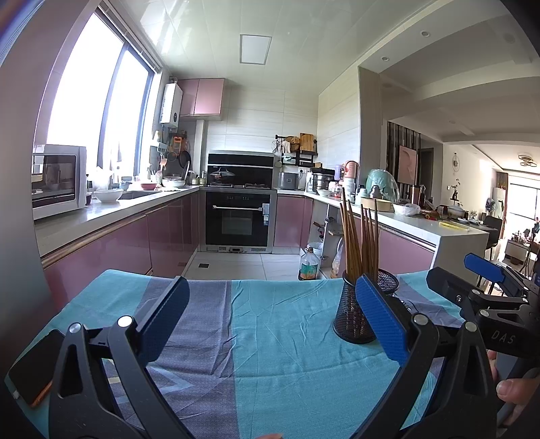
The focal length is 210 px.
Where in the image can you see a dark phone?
(32, 366)

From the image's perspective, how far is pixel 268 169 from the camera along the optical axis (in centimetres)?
277.6

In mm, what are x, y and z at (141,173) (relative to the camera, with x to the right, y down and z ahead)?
(-1460, -497, 1952)

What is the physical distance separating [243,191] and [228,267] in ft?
2.84

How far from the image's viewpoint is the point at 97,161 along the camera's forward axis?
116.4 cm

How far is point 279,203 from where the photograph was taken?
2.44 metres

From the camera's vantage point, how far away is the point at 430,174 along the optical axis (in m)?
3.43

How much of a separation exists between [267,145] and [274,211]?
103.5 centimetres

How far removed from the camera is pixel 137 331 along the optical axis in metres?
0.06

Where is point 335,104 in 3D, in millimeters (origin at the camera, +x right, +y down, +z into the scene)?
(784, -1395, 2198)

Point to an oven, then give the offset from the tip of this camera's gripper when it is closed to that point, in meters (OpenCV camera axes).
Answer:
[238,216], offset (-0.396, -0.055, 2.290)

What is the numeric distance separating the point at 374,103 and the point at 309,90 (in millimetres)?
1258

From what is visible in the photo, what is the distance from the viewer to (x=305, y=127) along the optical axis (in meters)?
2.85

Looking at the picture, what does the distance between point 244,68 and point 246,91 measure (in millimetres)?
576

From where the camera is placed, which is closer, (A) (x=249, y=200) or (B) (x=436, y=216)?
(B) (x=436, y=216)

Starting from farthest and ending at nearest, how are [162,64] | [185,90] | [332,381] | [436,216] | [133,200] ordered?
[185,90] → [162,64] → [436,216] → [133,200] → [332,381]

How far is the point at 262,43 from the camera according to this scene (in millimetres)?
1482

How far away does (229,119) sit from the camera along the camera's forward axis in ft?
8.84
